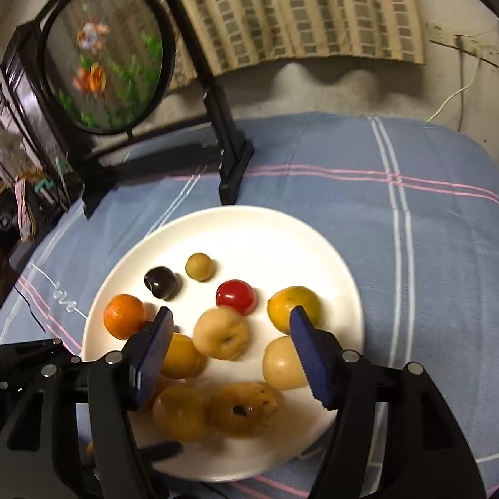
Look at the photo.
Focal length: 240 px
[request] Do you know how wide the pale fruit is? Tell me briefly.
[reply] Around 1.7 inches, I'd say.
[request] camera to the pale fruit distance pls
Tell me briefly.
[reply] Roughly 6.6 inches from the viewpoint.
